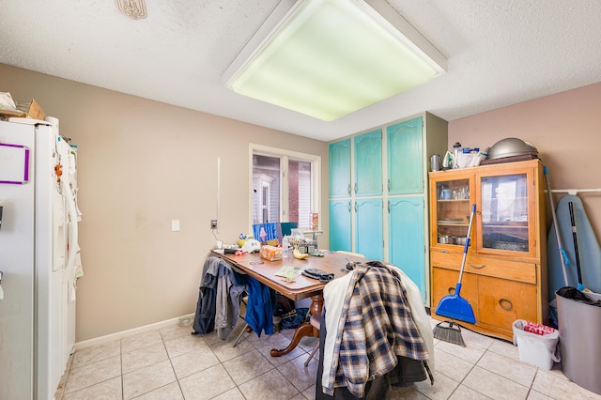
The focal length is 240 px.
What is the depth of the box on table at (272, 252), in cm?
241.2
